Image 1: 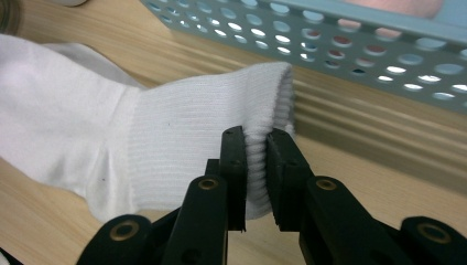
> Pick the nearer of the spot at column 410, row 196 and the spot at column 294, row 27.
the spot at column 294, row 27
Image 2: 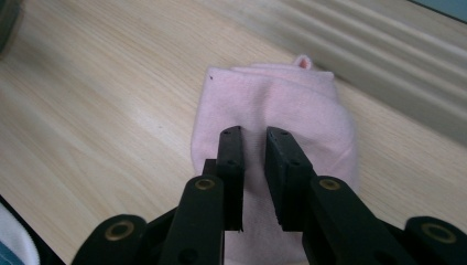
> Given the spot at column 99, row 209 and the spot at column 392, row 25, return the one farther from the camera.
the spot at column 99, row 209
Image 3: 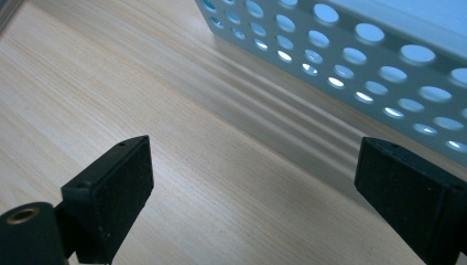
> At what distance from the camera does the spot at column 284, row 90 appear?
5.9 in
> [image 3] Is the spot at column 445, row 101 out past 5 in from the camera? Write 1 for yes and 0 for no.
0
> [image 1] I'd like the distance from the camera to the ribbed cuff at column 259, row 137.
4.3 in
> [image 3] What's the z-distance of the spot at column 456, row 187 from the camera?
2.4 in
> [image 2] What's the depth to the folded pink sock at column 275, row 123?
4.0 in
